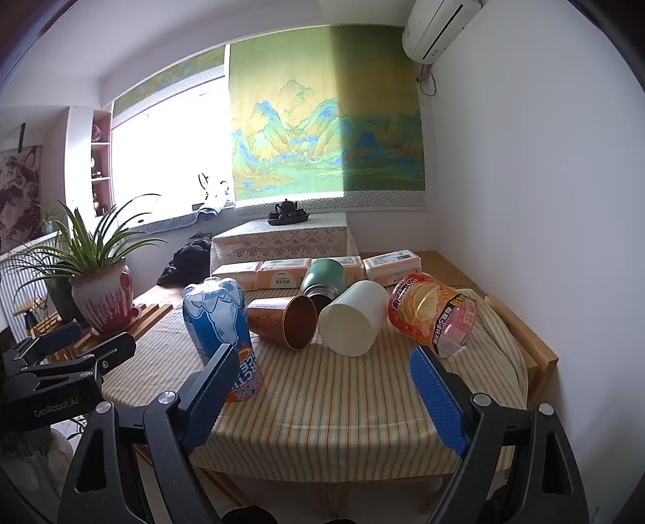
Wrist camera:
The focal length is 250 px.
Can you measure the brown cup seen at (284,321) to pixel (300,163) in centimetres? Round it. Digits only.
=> 165
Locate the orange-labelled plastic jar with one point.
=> (435,317)
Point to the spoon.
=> no spoon in this image
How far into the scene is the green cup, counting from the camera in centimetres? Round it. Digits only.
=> 38
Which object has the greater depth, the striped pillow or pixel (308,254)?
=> not in view
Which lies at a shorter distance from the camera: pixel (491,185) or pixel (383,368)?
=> pixel (383,368)
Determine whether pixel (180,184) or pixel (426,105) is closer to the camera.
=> pixel (426,105)
